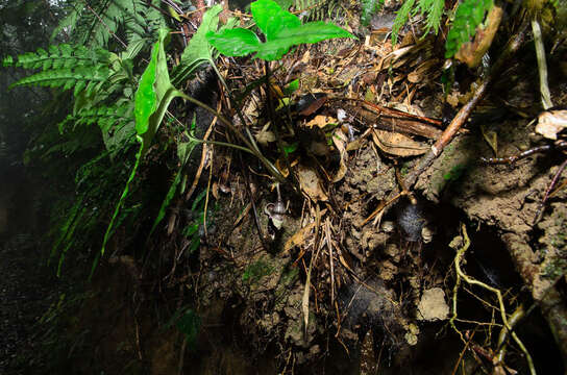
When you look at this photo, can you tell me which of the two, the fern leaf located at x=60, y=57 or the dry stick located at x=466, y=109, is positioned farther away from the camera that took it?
I'd go with the fern leaf.
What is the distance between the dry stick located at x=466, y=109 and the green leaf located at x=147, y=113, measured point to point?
About 325 mm.
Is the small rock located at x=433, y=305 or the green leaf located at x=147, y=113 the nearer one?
The closer one is the green leaf.
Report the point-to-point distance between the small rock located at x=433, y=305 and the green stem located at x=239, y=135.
It's about 313 mm.
